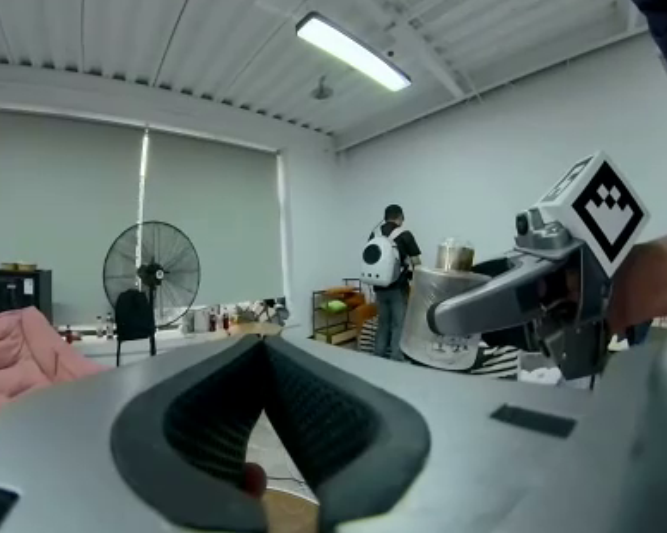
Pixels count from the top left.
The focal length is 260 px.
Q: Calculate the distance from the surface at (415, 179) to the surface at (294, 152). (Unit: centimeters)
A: About 166.9 centimeters
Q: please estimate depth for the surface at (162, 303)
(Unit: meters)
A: About 1.833 meters
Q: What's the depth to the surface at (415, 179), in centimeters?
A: About 328.0 centimeters
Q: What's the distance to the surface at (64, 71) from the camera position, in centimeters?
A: About 111.6 centimeters
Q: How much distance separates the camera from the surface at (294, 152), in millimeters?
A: About 3359 millimeters
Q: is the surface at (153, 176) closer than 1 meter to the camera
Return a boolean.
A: False
